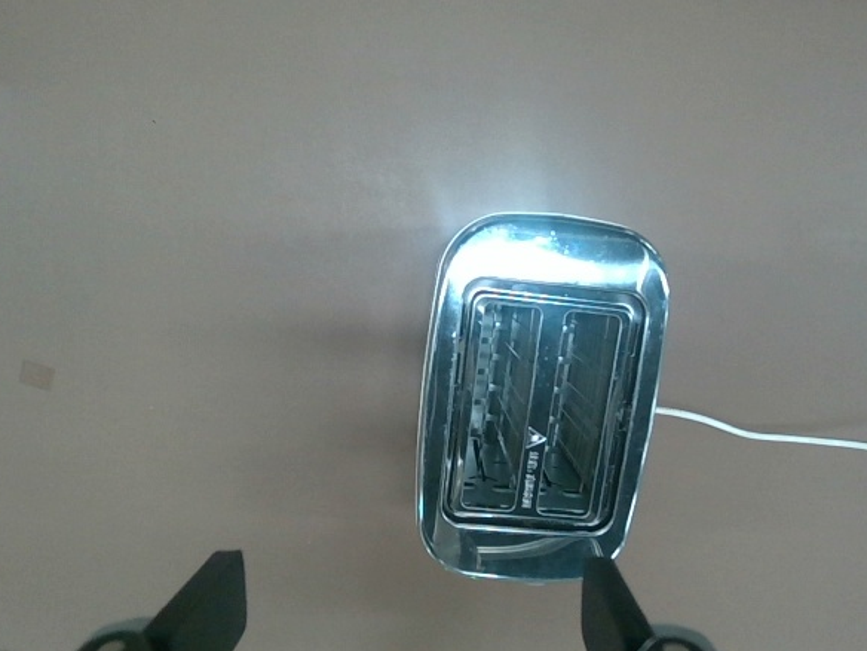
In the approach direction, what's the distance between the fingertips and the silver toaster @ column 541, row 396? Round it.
22 cm from the fingertips.

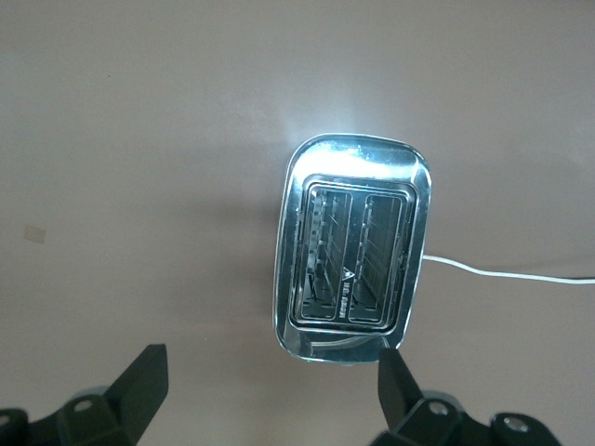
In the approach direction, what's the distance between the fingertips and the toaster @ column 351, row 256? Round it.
22 cm from the fingertips.

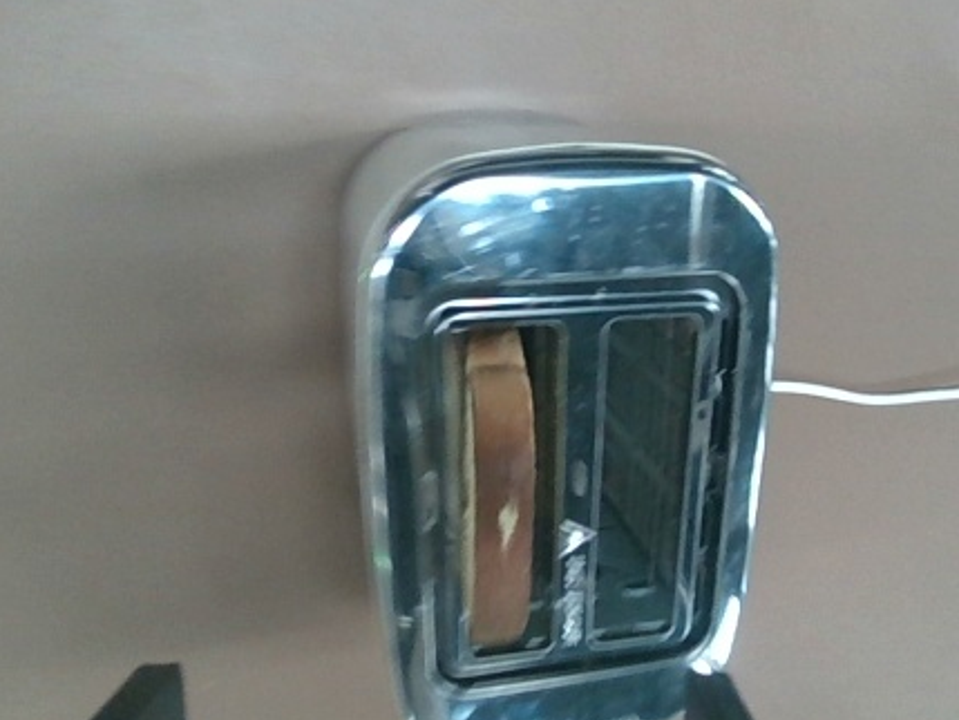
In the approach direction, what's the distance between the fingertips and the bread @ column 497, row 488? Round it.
15 cm from the fingertips.

